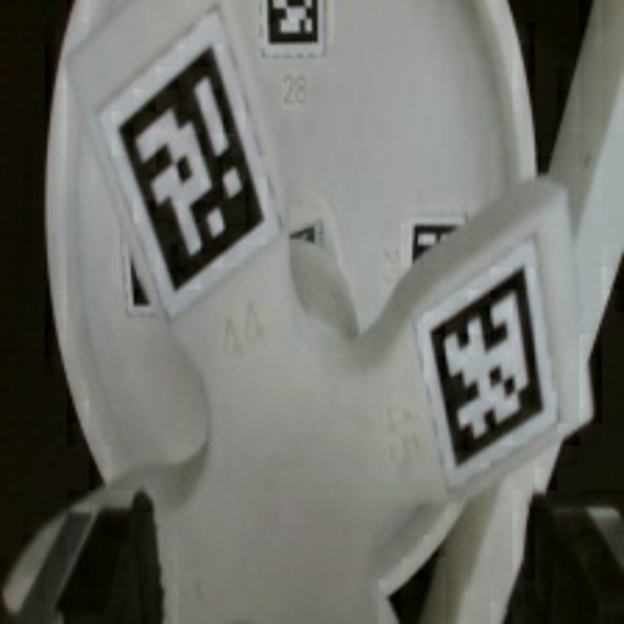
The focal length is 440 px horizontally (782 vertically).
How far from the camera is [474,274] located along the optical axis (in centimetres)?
8.8

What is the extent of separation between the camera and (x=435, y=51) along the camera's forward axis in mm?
183

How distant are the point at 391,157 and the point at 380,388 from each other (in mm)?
111

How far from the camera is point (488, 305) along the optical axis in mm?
89

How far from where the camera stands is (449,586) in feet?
0.712

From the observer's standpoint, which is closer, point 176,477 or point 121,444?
point 176,477

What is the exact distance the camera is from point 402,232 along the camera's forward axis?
197 millimetres

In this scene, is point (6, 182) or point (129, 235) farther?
point (6, 182)

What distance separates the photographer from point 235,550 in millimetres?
99

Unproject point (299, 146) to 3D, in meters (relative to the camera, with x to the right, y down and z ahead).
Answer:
(-0.007, -0.039, 0.189)

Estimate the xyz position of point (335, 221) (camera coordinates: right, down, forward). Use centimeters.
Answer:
(0.9, -2.1, 19.5)

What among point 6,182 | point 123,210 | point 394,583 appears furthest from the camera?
point 394,583

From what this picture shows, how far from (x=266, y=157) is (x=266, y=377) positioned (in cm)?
2.5

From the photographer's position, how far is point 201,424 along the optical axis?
0.212 meters

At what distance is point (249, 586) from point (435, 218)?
0.131 metres

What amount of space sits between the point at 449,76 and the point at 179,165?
0.137 meters

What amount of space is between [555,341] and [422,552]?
0.455 feet

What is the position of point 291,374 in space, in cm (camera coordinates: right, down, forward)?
(-0.5, 0.8, 9.1)

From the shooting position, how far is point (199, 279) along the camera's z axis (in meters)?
0.087

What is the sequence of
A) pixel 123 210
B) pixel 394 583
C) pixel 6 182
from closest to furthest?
pixel 123 210
pixel 6 182
pixel 394 583

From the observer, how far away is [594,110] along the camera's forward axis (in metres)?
0.176

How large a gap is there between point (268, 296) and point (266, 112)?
108mm

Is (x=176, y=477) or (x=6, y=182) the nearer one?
(x=176, y=477)
